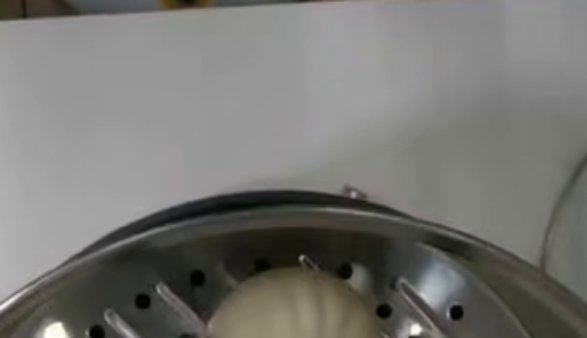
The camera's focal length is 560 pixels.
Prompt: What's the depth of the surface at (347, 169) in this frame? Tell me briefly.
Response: 39.6 centimetres from the camera.

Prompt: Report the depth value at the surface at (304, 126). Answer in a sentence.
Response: That's 39.2 centimetres.

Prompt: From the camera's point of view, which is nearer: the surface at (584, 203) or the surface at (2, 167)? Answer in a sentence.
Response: The surface at (2, 167) is closer to the camera.

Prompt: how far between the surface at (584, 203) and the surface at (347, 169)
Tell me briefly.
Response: Straight line: 17.9 centimetres.

